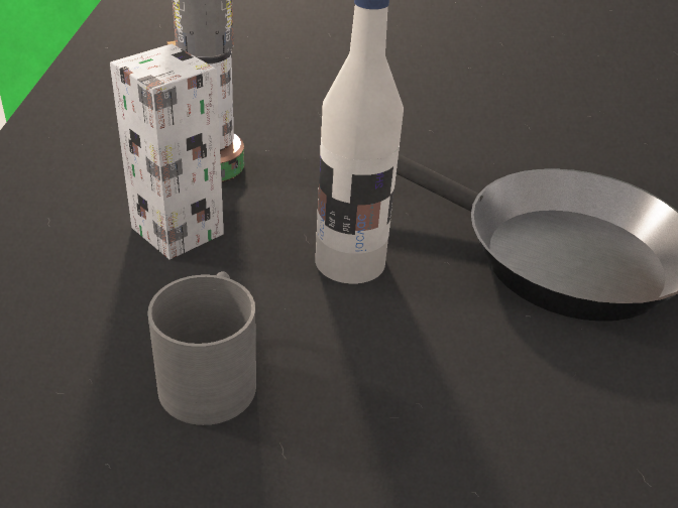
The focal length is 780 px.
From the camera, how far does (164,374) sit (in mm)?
633

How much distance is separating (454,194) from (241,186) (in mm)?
258

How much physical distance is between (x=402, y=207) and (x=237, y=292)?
32.7 centimetres

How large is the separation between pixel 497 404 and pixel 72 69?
0.85m

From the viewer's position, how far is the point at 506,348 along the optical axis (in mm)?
753

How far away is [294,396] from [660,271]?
434 mm

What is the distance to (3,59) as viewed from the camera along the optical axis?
85.57 inches

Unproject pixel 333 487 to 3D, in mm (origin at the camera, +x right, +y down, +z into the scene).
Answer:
(-4, 185, 616)

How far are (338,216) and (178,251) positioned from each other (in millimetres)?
188

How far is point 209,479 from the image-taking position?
614 mm

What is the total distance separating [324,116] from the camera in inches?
28.50

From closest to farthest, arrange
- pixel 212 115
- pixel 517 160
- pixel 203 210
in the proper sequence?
1. pixel 212 115
2. pixel 203 210
3. pixel 517 160

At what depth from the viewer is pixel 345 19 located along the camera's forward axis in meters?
1.40

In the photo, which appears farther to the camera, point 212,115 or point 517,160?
point 517,160

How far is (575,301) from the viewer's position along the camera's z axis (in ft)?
2.48

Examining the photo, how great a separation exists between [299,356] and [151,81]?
0.958ft

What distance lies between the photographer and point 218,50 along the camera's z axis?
2.822ft

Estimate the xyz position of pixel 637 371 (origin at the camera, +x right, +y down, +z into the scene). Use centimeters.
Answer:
(27.8, 11.0, 73.9)

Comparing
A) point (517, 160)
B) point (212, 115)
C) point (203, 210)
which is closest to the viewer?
point (212, 115)

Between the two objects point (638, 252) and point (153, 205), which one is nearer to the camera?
point (153, 205)

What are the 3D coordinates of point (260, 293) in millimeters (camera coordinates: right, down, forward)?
(-80, 41, 794)

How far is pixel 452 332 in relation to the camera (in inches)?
30.16
